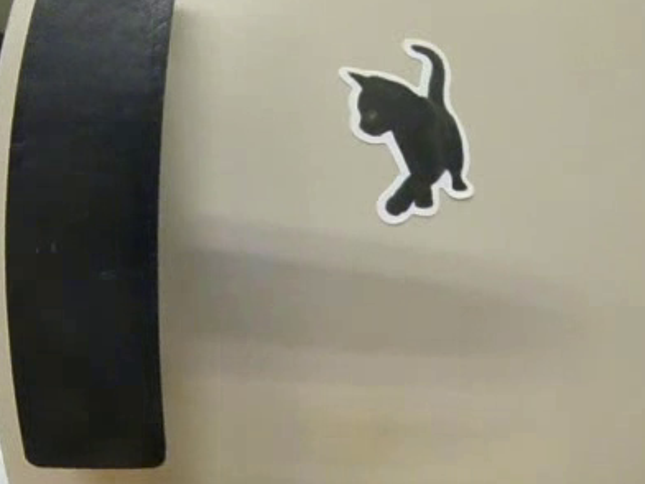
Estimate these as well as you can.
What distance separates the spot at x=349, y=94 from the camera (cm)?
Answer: 14.0 centimeters
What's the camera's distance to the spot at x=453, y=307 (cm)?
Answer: 14.4 centimeters
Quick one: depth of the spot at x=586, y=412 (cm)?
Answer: 15.3 centimeters
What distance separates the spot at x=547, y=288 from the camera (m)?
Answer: 0.150 meters
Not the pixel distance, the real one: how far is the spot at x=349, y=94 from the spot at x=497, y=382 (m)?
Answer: 0.104 meters
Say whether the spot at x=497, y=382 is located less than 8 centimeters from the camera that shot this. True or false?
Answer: False
